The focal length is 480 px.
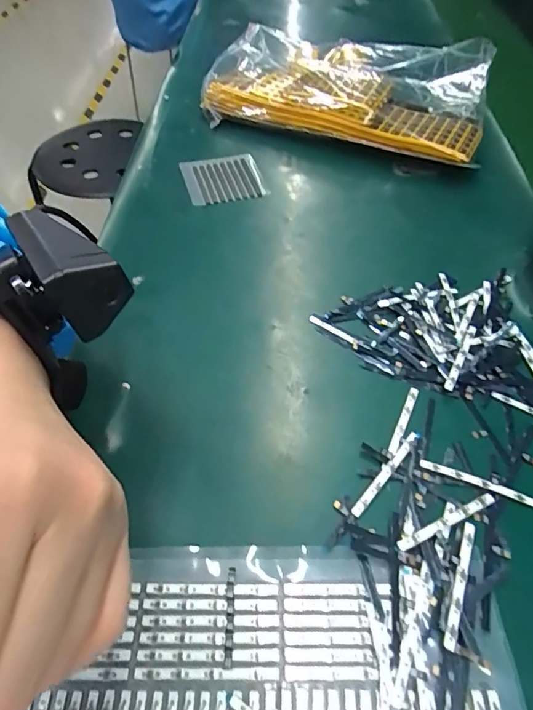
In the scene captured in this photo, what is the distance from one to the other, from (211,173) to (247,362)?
0.229m

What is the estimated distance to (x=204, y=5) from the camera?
2.478 feet

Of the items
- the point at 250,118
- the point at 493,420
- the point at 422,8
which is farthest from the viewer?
the point at 422,8

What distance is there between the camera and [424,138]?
0.431 metres

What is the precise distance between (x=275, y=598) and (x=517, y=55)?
3.085 ft

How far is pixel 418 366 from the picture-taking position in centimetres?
30.1

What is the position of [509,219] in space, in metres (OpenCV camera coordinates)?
(0.197, -0.110, 0.390)

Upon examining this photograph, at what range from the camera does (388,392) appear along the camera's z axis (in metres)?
0.288

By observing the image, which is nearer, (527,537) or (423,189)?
(527,537)

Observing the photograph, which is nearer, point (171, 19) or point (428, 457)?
point (428, 457)

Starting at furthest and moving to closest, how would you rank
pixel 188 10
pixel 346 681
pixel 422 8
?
pixel 188 10 > pixel 422 8 > pixel 346 681

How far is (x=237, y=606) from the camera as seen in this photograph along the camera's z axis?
21.5 cm

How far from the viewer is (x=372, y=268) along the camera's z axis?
363 mm

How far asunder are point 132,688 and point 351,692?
0.090 m

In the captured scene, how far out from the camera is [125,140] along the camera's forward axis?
1.097 m

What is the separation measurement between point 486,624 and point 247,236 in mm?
303

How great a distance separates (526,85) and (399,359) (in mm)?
896

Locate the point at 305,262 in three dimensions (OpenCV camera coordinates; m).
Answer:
(0.030, -0.072, 0.370)

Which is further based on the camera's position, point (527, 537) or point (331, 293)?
point (331, 293)

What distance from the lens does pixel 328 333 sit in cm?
31.9

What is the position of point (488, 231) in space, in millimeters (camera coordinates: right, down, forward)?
(177, -98, 382)

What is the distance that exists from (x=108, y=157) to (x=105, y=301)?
3.433ft

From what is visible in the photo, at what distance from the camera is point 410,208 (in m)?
0.412
